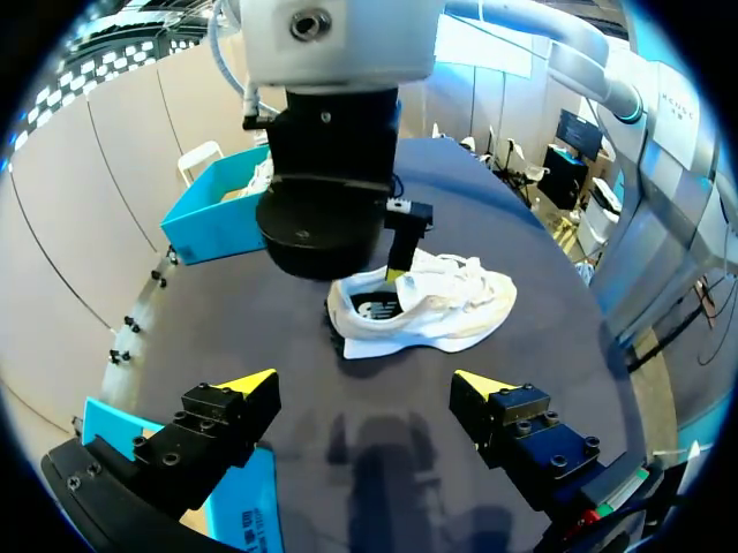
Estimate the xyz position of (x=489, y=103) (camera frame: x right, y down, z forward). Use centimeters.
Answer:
(112.1, -163.9, 156.4)

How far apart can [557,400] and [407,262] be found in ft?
1.06

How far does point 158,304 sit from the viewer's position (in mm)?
431

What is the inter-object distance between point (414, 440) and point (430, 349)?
0.441 feet

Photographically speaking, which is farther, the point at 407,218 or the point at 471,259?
the point at 471,259

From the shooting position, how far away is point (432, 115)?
5.666 ft

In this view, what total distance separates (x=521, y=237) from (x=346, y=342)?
462mm

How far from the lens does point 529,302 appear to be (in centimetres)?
37.3

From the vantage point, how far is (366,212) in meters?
0.12

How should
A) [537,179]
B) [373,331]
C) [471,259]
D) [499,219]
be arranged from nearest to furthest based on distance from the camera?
1. [373,331]
2. [471,259]
3. [499,219]
4. [537,179]

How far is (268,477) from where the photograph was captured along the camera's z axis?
222mm

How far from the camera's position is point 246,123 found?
116 millimetres

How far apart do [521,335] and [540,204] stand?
2361 millimetres

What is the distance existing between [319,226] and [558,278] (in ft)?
1.70

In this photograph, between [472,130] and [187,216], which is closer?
[187,216]

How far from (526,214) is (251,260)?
0.70m

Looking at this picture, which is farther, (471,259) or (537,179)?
(537,179)

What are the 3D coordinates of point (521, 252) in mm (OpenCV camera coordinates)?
(338, -65, 453)

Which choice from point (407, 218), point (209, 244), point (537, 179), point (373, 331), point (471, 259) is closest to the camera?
point (407, 218)

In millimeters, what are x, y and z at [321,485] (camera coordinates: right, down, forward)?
(-57, 255, 223)

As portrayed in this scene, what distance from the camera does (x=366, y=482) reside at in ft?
0.74

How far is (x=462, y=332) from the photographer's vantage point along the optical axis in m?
0.31

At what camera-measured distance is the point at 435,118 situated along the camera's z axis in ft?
5.71
